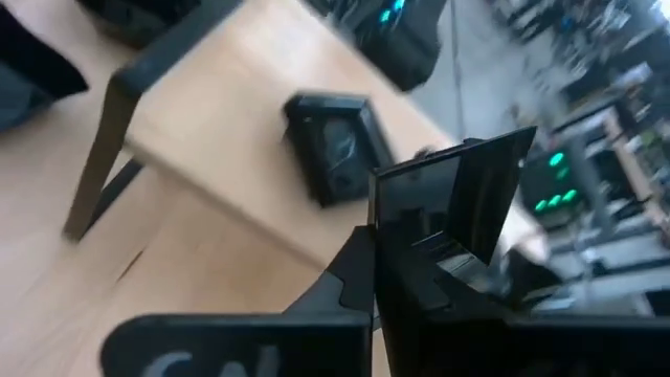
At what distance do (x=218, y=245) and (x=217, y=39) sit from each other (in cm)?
17.2

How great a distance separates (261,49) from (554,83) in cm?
492.2

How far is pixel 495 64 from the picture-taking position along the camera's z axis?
4028 millimetres

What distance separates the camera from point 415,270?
0.07 meters

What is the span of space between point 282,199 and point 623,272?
3.26 m

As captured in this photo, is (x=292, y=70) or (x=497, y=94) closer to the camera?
(x=292, y=70)

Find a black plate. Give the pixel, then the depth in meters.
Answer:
(460, 204), 0.115 meters

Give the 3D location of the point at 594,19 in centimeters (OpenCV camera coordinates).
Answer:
(283.4, -181.7, 368.4)

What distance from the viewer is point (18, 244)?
0.703 feet

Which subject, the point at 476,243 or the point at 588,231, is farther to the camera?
the point at 588,231

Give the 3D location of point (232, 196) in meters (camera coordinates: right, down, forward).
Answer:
(-0.049, 0.005, 0.166)

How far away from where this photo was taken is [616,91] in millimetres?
3192

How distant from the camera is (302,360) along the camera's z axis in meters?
0.04

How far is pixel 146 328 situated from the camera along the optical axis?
34 mm

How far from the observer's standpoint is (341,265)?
7.6 cm

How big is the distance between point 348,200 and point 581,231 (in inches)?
126.55

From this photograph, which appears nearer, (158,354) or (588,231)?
(158,354)

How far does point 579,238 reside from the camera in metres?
2.72
